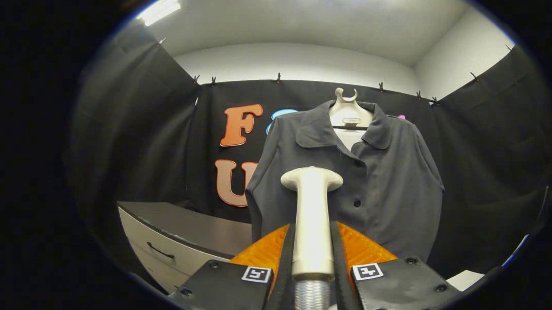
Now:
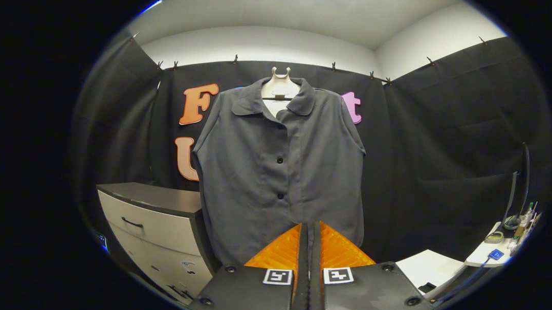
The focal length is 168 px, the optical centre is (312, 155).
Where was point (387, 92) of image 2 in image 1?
[435, 113]
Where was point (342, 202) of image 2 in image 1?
[417, 245]
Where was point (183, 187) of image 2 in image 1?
[221, 214]
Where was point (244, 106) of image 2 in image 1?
[311, 135]
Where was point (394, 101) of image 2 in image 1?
[443, 123]
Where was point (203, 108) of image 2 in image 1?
[247, 130]
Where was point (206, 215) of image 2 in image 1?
hidden
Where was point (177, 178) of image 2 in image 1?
[214, 200]
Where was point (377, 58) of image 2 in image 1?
[417, 76]
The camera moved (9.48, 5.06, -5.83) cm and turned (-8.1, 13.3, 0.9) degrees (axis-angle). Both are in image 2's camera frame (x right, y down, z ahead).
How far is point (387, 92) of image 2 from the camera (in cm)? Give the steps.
Same point in image 1: (435, 113)
Lens distortion: too large to triangulate
Depth by eye ≈ 138.0 cm
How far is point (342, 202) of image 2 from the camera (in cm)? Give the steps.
Same point in image 1: (417, 245)
Lens distortion: too large to triangulate
Depth by eye ≈ 40.9 cm
